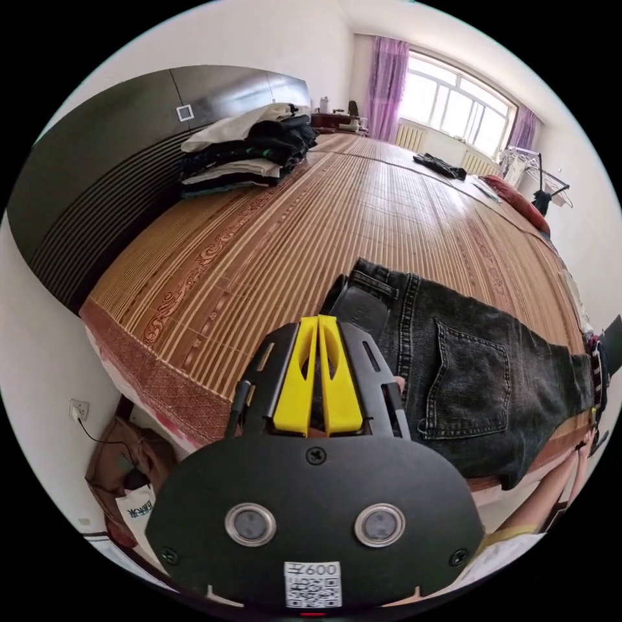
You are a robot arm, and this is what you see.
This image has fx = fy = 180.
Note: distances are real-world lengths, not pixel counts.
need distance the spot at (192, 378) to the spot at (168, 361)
7.4cm.
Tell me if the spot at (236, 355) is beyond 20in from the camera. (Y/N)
N.
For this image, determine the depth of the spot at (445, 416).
24.1cm.
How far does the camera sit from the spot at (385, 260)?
46.6cm.
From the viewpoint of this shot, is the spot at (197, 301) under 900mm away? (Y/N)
Y.
